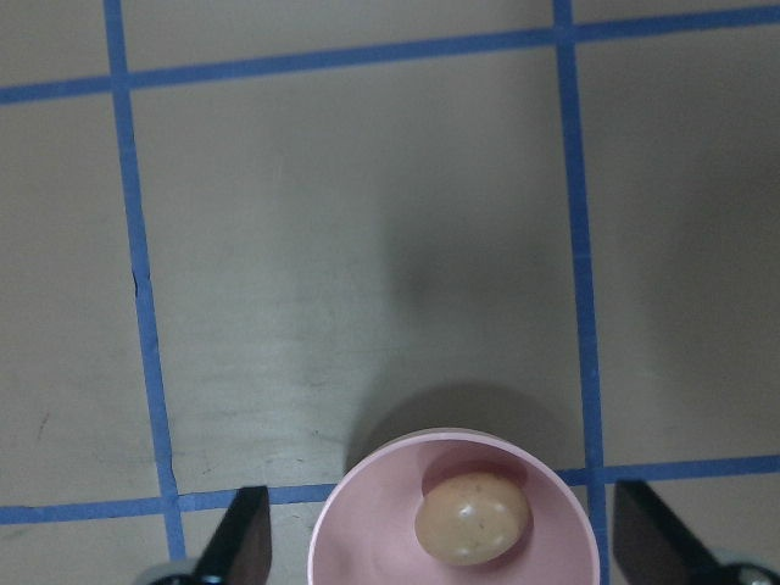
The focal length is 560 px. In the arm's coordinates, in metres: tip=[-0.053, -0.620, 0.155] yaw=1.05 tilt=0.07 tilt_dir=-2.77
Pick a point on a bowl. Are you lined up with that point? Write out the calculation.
Bowl: pixel (363, 541)
Where the gripper would land: (431, 382)
Offset right in the image ≈ -0.038 m
Offset up in the image ≈ -0.085 m
Image right, in the arm's axes = (cos(yaw), sin(yaw)) = (cos(1.05), sin(1.05)) = (0.498, 0.867)
Image up, in the arm's axes = (-sin(yaw), cos(yaw)) = (-0.867, 0.498)
Move = offset right * image right + offset up * image up = -0.038 * (0.498, 0.867) + (-0.085) * (-0.867, 0.498) = (0.055, -0.075) m
New position = tip + move = (-0.053, -0.620) + (0.055, -0.075) = (0.002, -0.695) m
Distance to move = sqrt(0.055^2 + (-0.075)^2) = 0.093 m
Lined up (within 0.02 m)? 0.093 >= 0.02, so no
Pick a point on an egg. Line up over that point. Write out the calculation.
Egg: pixel (472, 518)
Where the gripper would land: (431, 382)
Offset right in the image ≈ 0.020 m
Offset up in the image ≈ -0.062 m
Image right, in the arm's axes = (cos(yaw), sin(yaw)) = (cos(1.05), sin(1.05)) = (0.498, 0.867)
Image up, in the arm's axes = (-sin(yaw), cos(yaw)) = (-0.867, 0.498)
Move = offset right * image right + offset up * image up = 0.020 * (0.498, 0.867) + (-0.062) * (-0.867, 0.498) = (0.064, -0.014) m
New position = tip + move = (-0.053, -0.620) + (0.064, -0.014) = (0.011, -0.634) m
Distance to move = sqrt(0.064^2 + (-0.014)^2) = 0.066 m
Lined up already (within 0.02 m)? 0.066 >= 0.02, so no
